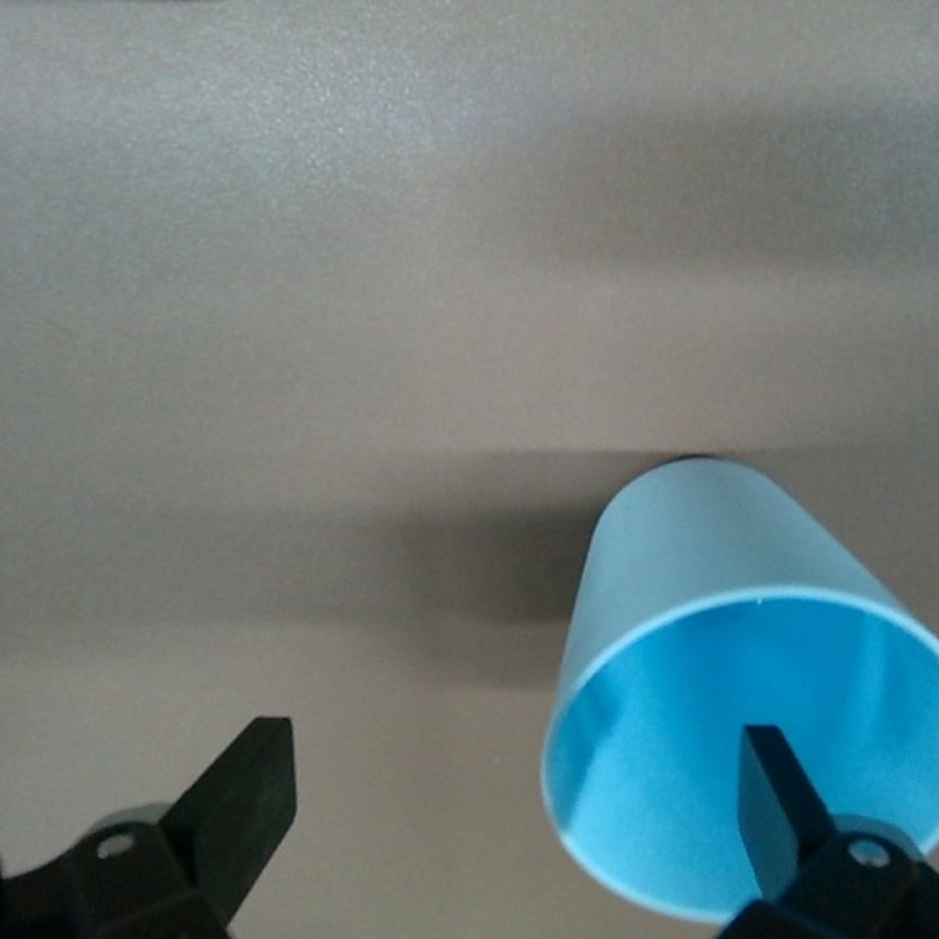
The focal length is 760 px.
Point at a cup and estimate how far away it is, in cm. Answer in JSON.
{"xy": [865, 683], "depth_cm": 16.9}
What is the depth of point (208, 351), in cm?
18.9
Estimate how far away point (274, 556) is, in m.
0.212
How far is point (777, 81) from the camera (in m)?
0.163
